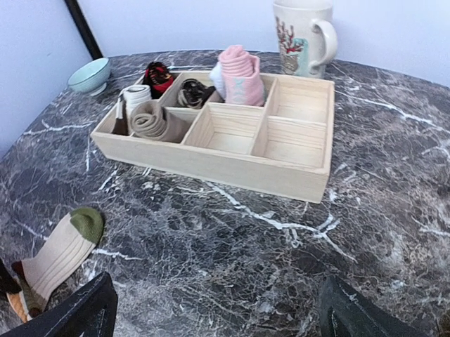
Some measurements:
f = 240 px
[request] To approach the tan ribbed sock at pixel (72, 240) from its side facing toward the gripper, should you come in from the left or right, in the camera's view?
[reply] right
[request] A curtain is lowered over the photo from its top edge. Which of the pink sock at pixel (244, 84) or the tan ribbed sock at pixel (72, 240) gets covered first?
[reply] the pink sock
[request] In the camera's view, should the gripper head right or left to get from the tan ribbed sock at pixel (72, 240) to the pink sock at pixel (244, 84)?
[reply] right
